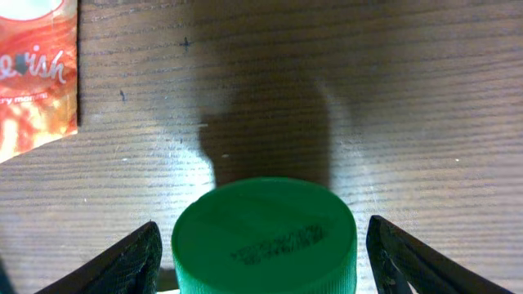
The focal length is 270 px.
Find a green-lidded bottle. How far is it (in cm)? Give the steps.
Position in the image: (264, 233)
Edge pixels: (172, 236), (355, 236)
Size in the image = 355 - 172 = 183 px
Physical size ≈ 5.7 cm
Distance from the camera = focal length * physical size / size in the image = 270 * 5.7 / 183 = 8.4 cm
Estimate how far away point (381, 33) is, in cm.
10.4
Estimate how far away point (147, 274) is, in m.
0.085
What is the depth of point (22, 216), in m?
0.148
